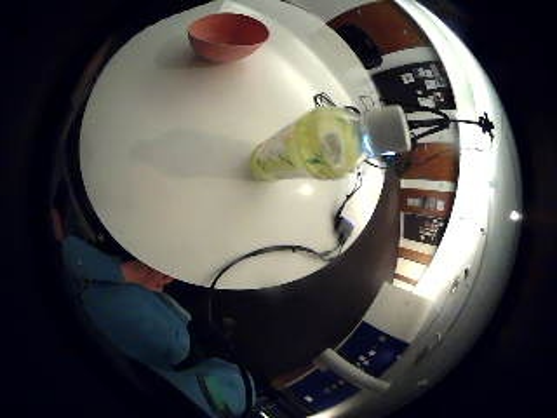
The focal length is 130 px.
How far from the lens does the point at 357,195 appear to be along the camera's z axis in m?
0.432

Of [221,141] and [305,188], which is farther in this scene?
[305,188]

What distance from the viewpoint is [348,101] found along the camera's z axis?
1.180ft

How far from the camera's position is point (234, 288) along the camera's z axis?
8.87 inches

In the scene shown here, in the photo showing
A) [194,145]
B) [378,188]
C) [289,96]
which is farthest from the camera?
[378,188]

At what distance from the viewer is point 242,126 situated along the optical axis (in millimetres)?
205

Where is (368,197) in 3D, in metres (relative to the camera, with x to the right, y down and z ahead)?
(0.354, -0.015, 0.485)

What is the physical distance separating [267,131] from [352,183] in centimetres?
31.2

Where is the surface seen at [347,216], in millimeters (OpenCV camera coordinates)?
(213, 51, 405)

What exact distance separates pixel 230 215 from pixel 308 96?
33.6 centimetres

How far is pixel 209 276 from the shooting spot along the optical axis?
0.654 ft

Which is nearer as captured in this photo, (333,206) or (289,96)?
(289,96)

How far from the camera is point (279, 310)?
32.0 centimetres

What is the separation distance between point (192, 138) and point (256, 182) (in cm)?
12.8

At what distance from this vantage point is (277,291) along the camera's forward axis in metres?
0.316

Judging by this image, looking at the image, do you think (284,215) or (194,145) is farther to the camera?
(284,215)

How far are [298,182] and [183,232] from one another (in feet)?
0.763

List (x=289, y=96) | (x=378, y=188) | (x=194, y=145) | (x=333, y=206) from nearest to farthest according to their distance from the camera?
(x=194, y=145), (x=289, y=96), (x=333, y=206), (x=378, y=188)

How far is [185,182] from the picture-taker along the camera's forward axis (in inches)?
6.55

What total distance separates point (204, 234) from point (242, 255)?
79 millimetres

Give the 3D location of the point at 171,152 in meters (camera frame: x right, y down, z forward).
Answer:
(-0.166, -0.073, 0.150)

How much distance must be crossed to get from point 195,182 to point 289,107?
0.778 feet

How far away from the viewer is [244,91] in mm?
198
